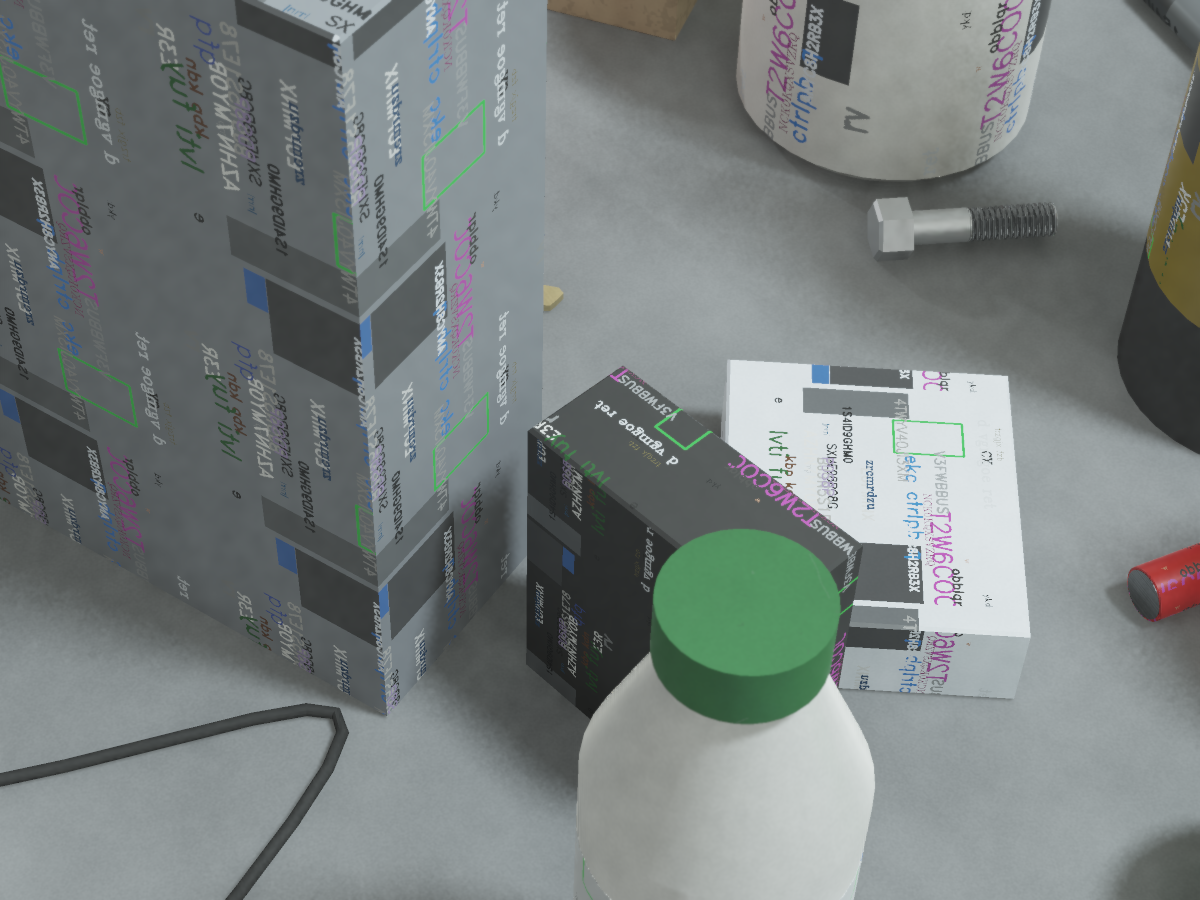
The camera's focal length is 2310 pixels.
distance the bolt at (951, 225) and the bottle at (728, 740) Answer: 30.6 centimeters
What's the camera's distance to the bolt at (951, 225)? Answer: 64.9 centimeters
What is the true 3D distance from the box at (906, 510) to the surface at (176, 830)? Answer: 18.8 centimeters
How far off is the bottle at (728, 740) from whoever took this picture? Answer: 37.5 centimeters
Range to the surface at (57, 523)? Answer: 57.6 centimeters
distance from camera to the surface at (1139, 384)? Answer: 61.5 centimeters
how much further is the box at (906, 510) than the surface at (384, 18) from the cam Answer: 15.2 centimeters
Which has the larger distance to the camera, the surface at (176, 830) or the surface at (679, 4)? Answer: the surface at (679, 4)
